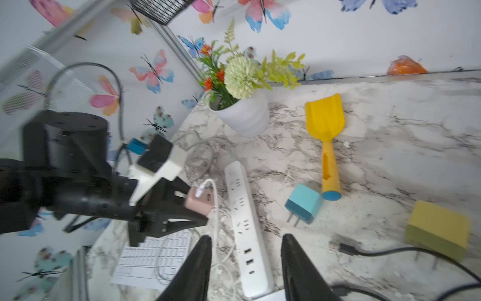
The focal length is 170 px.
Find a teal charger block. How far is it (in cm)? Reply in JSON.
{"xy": [303, 203], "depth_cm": 25.9}
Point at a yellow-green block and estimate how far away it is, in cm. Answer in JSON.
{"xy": [439, 229], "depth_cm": 17.4}
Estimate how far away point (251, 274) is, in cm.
24.6
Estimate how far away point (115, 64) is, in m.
0.565
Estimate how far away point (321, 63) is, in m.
0.412
